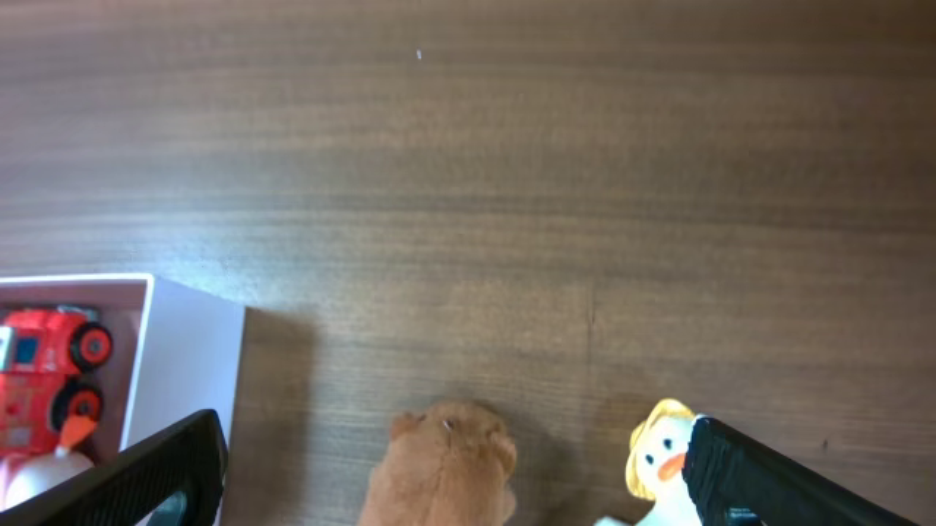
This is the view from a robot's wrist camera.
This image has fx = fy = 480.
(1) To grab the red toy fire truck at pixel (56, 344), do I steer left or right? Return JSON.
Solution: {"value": "left"}
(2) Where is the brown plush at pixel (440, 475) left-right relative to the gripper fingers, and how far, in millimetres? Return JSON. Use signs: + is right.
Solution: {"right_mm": -11}
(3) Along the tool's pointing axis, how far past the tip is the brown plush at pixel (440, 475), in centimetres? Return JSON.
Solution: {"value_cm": 8.9}
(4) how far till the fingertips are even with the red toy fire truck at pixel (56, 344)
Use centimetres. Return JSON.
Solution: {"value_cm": 18.3}
